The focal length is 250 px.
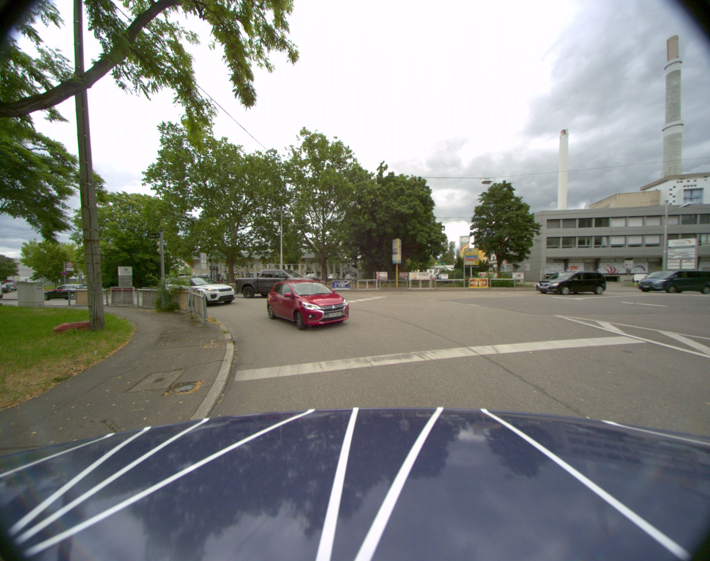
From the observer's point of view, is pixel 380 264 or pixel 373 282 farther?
pixel 373 282

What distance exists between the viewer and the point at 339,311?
751cm

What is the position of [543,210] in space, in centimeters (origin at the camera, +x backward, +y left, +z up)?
(-4382, -3279, 1273)

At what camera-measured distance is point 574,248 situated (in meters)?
43.5

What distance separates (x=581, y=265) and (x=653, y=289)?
28.5m

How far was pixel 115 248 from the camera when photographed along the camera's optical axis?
2877 cm

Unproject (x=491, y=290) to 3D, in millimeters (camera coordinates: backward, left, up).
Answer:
(-22720, -12259, -637)

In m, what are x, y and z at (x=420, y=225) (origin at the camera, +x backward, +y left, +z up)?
(-29.91, -7.64, 6.92)

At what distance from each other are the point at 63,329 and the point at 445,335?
9.80 metres

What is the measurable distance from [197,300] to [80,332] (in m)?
2.84

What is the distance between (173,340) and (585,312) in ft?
48.3

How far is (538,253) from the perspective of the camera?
148 ft

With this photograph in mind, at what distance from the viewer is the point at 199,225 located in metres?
28.2

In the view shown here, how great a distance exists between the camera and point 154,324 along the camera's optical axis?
8.72 meters

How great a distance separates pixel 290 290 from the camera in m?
8.23

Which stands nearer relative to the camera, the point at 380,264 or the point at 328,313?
the point at 328,313

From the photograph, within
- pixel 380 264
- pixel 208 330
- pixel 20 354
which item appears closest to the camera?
pixel 20 354

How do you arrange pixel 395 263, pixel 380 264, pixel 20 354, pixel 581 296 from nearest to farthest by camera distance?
pixel 20 354 → pixel 581 296 → pixel 395 263 → pixel 380 264

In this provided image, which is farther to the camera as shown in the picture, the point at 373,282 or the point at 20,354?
the point at 373,282

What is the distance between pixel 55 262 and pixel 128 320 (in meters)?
41.9

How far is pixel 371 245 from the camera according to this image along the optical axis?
27.7m

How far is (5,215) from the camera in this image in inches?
360

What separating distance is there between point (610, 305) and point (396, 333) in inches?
498
